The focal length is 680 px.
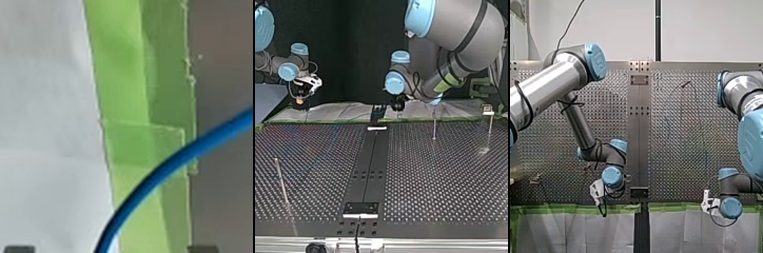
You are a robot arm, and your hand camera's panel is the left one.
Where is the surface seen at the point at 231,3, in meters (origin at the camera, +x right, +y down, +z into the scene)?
(0.038, -0.045, 0.259)

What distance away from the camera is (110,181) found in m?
0.335

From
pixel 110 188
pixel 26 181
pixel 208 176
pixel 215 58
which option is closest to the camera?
pixel 215 58

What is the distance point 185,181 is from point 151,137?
2.8 cm

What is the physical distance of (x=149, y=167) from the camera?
32.1 cm

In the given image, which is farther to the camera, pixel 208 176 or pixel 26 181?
pixel 26 181

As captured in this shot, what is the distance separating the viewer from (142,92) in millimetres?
296

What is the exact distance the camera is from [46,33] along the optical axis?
0.297 m

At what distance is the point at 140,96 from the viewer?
0.977 ft

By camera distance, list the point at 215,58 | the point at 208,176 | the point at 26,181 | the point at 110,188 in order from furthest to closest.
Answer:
the point at 26,181, the point at 110,188, the point at 208,176, the point at 215,58

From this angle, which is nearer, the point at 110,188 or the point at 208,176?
the point at 208,176

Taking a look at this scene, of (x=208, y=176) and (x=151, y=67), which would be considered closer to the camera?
(x=151, y=67)

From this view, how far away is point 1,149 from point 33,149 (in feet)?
0.068

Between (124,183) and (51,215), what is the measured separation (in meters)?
0.056

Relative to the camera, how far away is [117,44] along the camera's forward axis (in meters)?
0.286

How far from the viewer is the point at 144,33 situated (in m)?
0.279

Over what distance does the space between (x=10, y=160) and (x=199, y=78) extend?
12.2 centimetres

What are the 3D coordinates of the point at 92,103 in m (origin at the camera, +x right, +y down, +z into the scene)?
(-0.015, -0.010, 0.310)

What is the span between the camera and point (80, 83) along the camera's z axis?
1.004 ft

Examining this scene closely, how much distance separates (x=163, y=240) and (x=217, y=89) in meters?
0.099

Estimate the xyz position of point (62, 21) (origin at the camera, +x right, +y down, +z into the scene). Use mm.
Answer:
(-27, -43, 289)

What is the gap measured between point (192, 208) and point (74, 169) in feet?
0.203

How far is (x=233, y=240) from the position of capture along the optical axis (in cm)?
33.1
